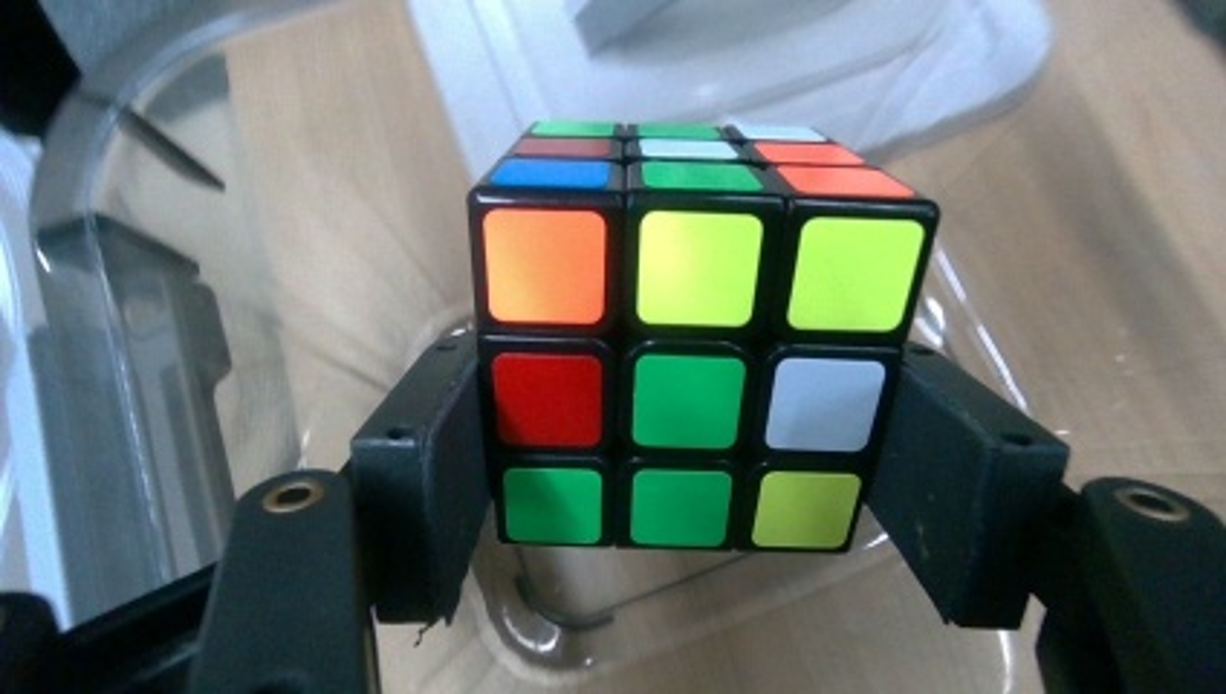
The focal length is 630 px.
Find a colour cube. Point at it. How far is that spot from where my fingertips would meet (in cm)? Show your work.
Where the fingertips would meet: at (661, 395), depth ≈ 11.2 cm
Colour cube: at (701, 253), depth ≈ 8.3 cm
Forward = object depth − fingertip depth = 8.3 − 11.2 = -2.9 cm
Right of the fingertips ≈ 0.3 cm
Down from the fingertips ≈ -2.1 cm
Straight-line distance = √(forward² + right² + down²) = √((-2.9)² + 0.3² + (-2.1)²) = 3.6 cm
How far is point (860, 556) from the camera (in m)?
0.207
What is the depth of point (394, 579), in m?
0.073
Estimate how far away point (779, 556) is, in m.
0.206
